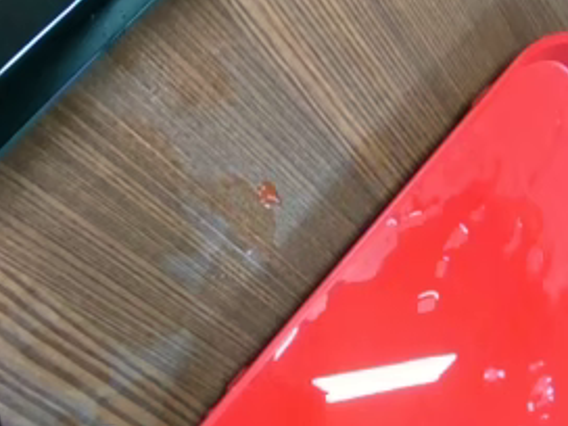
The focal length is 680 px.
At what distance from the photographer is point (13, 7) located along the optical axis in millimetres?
220

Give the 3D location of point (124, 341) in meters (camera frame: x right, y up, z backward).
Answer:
(-0.062, -0.050, -0.271)

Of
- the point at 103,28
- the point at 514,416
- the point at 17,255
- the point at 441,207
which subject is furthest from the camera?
the point at 514,416

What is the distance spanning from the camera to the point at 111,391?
275mm

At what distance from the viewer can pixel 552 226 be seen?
1.163 feet

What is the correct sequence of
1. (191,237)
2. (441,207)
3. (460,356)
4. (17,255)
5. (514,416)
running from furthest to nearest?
(514,416)
(460,356)
(441,207)
(191,237)
(17,255)

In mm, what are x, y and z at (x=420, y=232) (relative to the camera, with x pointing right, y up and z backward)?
(65, -9, -316)

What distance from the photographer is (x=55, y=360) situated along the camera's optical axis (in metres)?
0.262

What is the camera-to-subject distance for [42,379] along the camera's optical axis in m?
0.262

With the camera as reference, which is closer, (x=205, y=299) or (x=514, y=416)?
(x=205, y=299)

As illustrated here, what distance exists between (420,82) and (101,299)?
0.528ft

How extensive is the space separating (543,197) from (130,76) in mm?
219

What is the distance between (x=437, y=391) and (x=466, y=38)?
180 mm

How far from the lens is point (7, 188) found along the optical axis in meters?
0.237

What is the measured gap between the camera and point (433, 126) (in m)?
0.305

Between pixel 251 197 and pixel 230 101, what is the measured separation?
0.040 metres

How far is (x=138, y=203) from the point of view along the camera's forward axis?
0.845ft

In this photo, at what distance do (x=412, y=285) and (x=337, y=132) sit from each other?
0.088 meters

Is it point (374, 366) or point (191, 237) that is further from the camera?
point (374, 366)

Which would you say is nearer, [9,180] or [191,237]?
[9,180]

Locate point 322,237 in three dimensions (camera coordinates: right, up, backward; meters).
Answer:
(0.017, -0.010, -0.297)

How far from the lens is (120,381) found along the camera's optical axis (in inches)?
10.84

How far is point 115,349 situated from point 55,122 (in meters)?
0.091
